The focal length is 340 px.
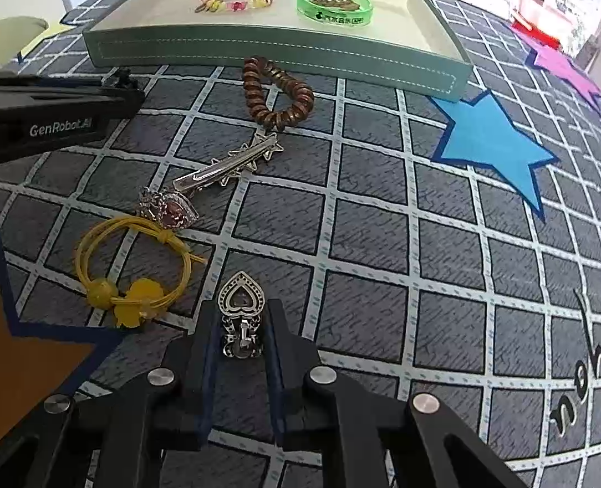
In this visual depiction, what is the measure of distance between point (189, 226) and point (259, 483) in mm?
113

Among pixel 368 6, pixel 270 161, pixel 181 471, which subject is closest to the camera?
pixel 181 471

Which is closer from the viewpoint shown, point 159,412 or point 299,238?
point 159,412

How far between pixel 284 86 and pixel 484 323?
0.576 feet

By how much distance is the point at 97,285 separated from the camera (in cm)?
11.9

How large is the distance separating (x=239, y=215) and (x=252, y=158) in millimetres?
34

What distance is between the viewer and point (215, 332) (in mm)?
96

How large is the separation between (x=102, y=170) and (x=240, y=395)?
135 mm

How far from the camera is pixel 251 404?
115 mm

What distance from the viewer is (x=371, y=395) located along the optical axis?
0.248ft

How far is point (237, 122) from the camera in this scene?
18.6 cm

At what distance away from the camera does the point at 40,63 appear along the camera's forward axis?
216mm

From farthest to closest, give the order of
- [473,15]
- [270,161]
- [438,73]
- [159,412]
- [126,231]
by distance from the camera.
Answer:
[473,15], [438,73], [270,161], [126,231], [159,412]

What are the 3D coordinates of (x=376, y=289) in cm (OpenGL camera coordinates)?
(3.3, -1.9, -14.3)

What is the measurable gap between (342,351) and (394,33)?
287 mm

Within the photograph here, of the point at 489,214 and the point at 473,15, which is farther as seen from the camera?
the point at 473,15

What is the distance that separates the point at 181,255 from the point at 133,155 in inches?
2.83

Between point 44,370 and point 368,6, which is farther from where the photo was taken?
point 368,6

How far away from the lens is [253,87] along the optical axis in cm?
18.1

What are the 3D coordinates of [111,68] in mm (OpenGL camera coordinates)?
(-142, 137, -209)

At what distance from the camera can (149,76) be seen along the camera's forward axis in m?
0.205

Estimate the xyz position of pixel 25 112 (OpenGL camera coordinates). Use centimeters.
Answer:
(-9.1, 4.5, -8.0)

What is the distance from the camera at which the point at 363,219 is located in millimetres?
160
